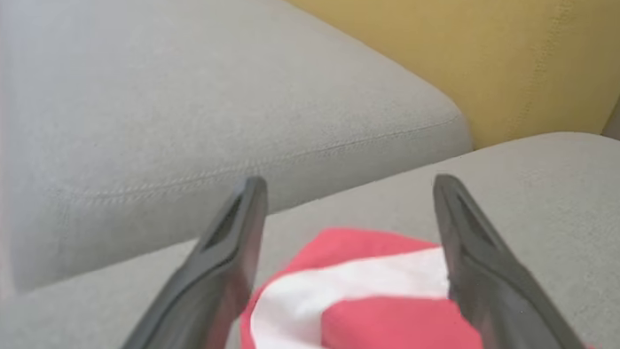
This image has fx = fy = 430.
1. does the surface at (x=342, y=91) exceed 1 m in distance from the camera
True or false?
false
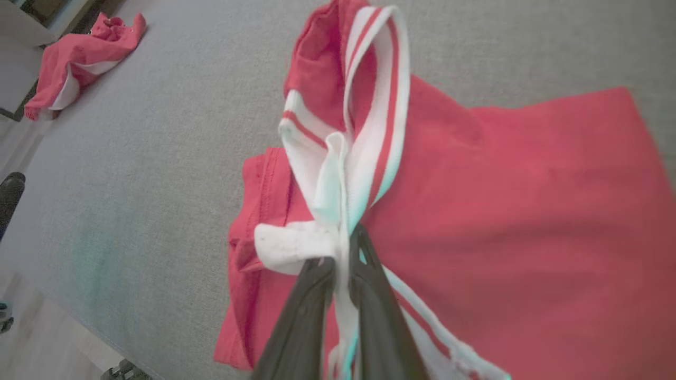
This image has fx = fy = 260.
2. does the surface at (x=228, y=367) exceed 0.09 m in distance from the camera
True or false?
true
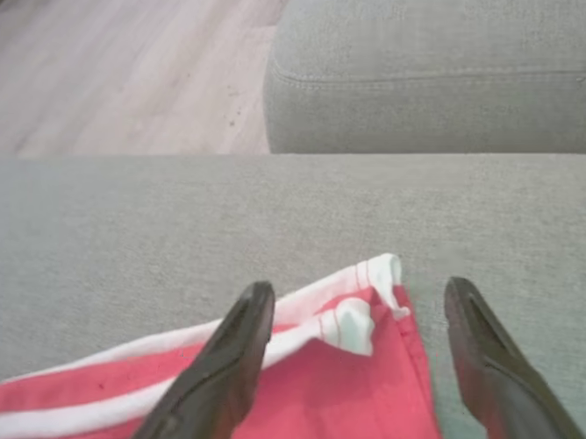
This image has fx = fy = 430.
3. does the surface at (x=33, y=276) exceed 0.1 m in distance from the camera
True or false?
true
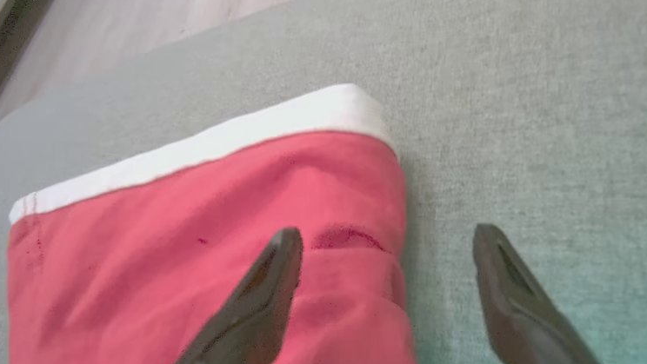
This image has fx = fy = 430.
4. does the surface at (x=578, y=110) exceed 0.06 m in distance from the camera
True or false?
true
